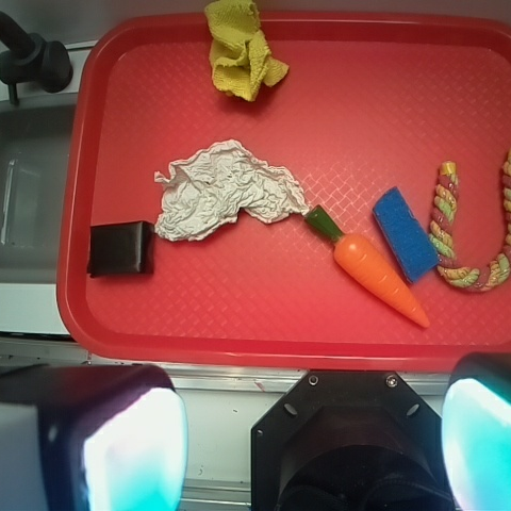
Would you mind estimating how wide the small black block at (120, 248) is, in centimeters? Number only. 5.4
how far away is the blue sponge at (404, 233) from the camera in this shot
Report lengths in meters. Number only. 0.284
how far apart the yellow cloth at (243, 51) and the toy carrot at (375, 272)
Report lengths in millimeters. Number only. 209
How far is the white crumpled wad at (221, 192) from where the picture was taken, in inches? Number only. 11.5
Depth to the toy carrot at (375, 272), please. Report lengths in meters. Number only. 0.277
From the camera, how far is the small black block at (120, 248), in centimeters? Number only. 28.9
